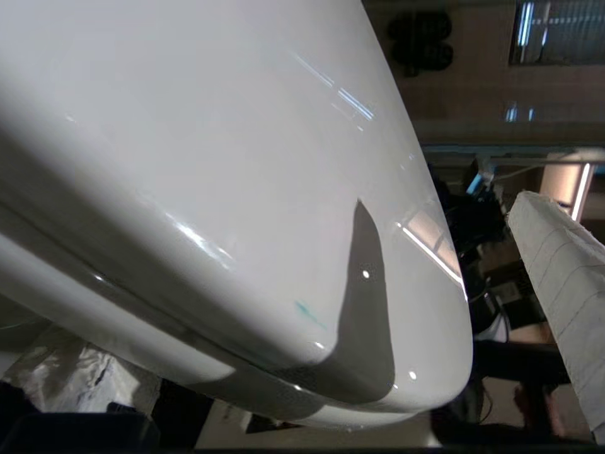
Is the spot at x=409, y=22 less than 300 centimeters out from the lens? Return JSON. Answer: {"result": true}
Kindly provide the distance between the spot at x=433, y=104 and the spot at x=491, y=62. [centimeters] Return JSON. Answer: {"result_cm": 25.0}
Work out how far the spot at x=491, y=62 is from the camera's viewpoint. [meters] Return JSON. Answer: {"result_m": 1.480}
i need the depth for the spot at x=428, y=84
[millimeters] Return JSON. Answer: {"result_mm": 1578}
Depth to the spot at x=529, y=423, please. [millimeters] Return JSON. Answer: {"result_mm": 299}
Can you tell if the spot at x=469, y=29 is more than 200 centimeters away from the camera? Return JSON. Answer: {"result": false}
